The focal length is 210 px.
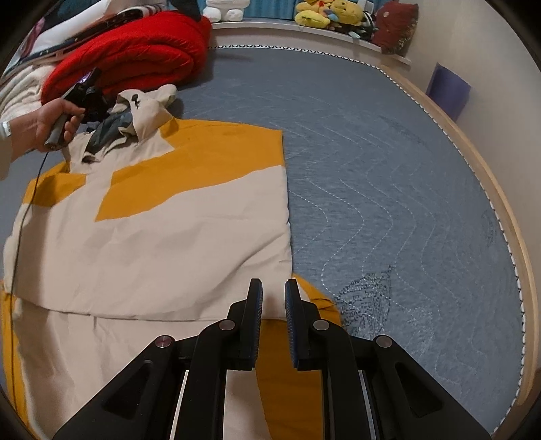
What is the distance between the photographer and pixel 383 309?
193 mm

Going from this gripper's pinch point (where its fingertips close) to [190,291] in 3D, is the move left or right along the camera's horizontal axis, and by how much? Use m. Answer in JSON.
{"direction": "left", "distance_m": 0.076}

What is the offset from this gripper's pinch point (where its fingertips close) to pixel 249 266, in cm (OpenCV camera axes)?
(-2.1, -0.1, 6.5)

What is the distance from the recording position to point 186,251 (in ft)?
0.660

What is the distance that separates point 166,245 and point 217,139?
0.581 ft

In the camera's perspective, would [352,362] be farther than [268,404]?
No

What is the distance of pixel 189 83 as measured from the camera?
43.7 centimetres

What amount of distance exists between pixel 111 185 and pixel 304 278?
11.00 inches

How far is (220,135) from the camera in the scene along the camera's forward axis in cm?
29.4

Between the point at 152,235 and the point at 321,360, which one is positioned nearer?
the point at 321,360

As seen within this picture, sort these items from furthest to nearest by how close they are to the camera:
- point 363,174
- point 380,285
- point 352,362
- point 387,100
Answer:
point 387,100
point 363,174
point 380,285
point 352,362

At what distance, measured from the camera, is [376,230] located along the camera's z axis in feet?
0.789

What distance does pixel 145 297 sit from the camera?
0.575 feet

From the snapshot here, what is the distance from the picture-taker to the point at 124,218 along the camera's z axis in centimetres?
21.2

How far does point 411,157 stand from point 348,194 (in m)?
0.210

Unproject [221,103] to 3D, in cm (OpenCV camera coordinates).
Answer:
(-9.9, -25.8, 36.8)

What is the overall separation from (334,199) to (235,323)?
0.717ft

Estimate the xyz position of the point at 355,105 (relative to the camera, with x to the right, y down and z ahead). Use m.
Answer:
(0.203, -0.293, 0.406)

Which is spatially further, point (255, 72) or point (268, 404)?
point (255, 72)

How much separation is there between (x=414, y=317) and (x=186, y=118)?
18.84 inches

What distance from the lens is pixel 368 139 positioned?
33.6 cm

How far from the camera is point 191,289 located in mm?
185

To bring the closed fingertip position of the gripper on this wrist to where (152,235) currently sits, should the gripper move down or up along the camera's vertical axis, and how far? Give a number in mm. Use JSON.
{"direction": "up", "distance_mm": 30}

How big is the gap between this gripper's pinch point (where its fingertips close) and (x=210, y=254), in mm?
94

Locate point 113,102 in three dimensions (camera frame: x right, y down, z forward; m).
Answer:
(-0.457, -0.368, 0.396)

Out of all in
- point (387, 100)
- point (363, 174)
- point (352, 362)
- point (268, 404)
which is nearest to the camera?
point (352, 362)

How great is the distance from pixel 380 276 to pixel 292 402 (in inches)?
6.39
